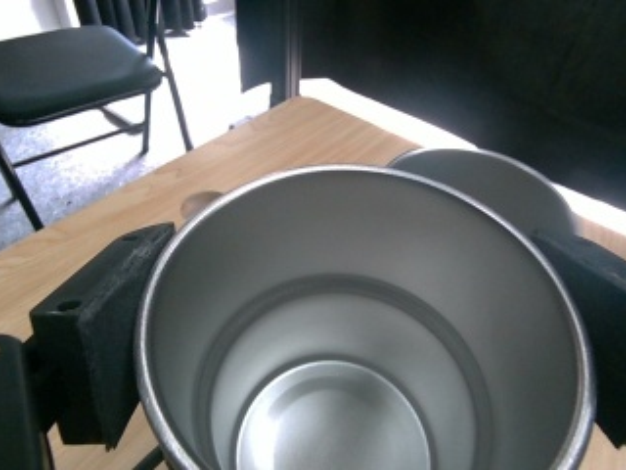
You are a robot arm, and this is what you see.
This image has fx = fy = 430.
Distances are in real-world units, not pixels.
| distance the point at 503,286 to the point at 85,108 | 41 inches |
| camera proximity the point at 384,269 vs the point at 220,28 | the point at 384,269 |
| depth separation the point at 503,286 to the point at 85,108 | 33 inches |
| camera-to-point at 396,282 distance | 4 inches |
